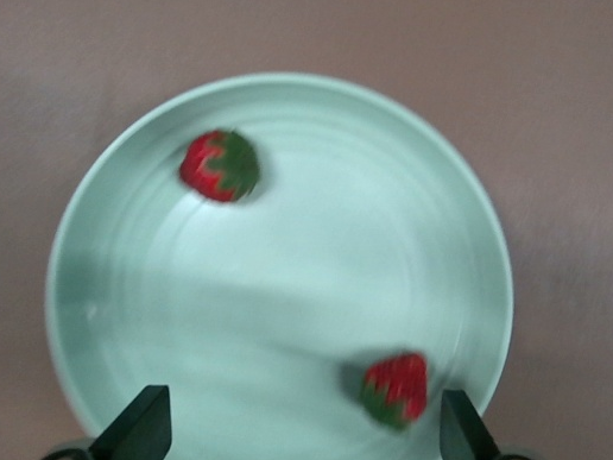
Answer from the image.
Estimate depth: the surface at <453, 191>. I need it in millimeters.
The depth is 197 mm.
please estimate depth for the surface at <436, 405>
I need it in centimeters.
21.0 cm, roughly.
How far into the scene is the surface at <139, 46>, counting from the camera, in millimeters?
Roughly 215 mm.
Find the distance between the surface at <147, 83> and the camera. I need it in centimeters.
Its depth is about 21.6 cm.
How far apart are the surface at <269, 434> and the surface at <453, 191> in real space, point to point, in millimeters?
145 mm or so.
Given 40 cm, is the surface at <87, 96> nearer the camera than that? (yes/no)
yes
